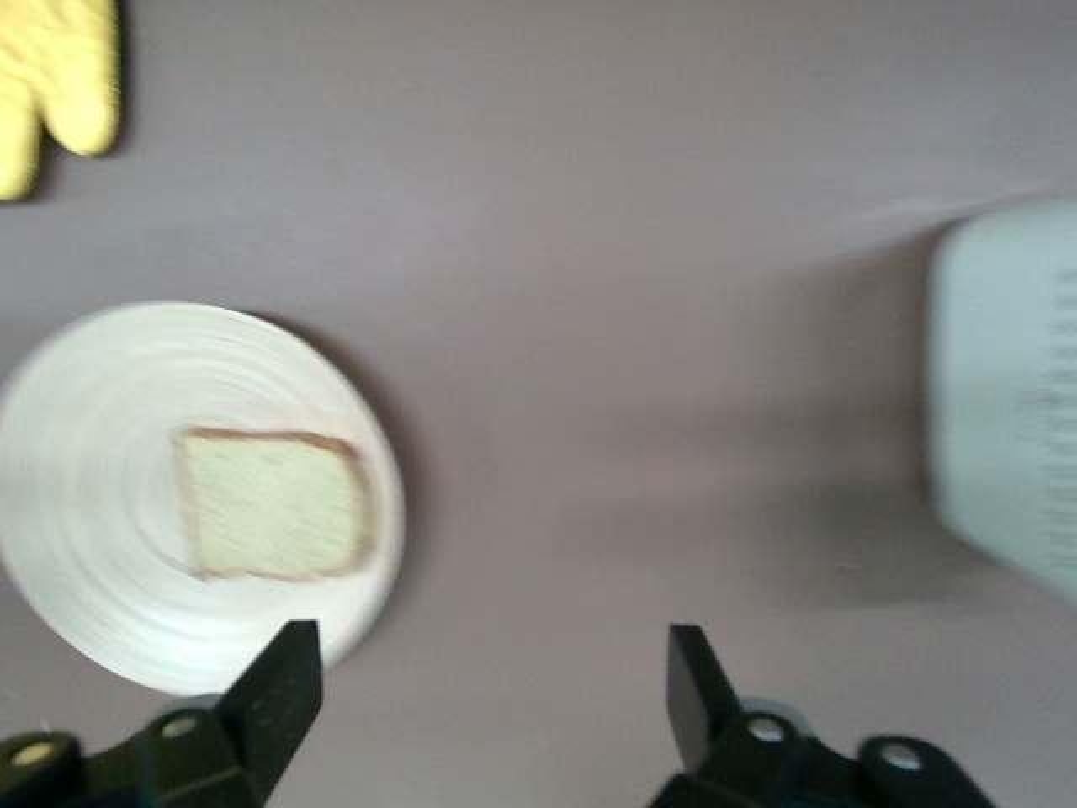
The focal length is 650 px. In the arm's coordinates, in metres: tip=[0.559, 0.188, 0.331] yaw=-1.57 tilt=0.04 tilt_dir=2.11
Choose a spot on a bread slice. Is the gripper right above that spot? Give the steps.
Bread slice: at (278, 500)
Where the gripper would land: (539, 424)
Offset right in the image: about -0.193 m
Offset up in the image: about -0.052 m
Image right, in the arm's axes = (cos(yaw), sin(yaw)) = (cos(-1.57), sin(-1.57)) = (0.001, -1.000)
Image up, in the arm's axes = (-sin(yaw), cos(yaw)) = (1.000, 0.001)
Move = offset right * image right + offset up * image up = -0.193 * (0.001, -1.000) + (-0.052) * (1.000, 0.001) = (-0.052, 0.193) m
Goal = tip + move = (0.559, 0.188) + (-0.052, 0.193) = (0.507, 0.381) m
Distance to move = sqrt((-0.052)^2 + 0.193^2) = 0.200 m
Lined up (within 0.02 m)? 0.200 >= 0.02, so no
